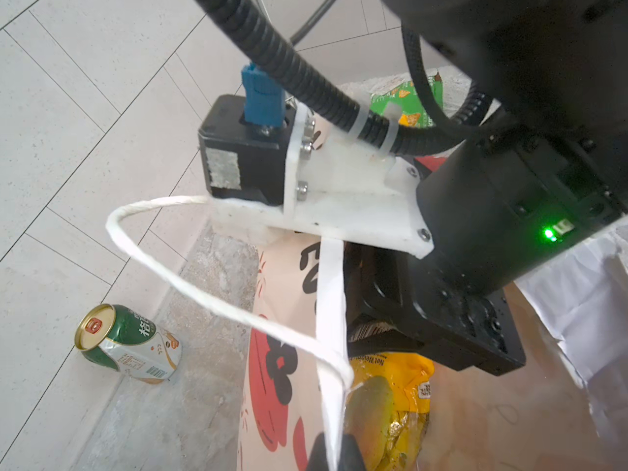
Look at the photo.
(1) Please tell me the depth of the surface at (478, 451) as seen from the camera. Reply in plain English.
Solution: The distance between the lens and the surface at (478, 451) is 27.4 cm.
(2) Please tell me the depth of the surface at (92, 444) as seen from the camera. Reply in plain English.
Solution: The distance between the lens and the surface at (92, 444) is 43.7 cm.
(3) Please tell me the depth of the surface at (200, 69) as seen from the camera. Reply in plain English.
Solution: The distance between the lens and the surface at (200, 69) is 62.7 cm.
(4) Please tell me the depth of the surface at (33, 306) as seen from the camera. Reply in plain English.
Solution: The distance between the lens and the surface at (33, 306) is 41.7 cm.
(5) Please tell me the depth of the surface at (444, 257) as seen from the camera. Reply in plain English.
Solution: The distance between the lens and the surface at (444, 257) is 12.9 cm.
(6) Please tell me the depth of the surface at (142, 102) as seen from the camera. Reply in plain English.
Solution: The distance between the lens and the surface at (142, 102) is 53.4 cm.
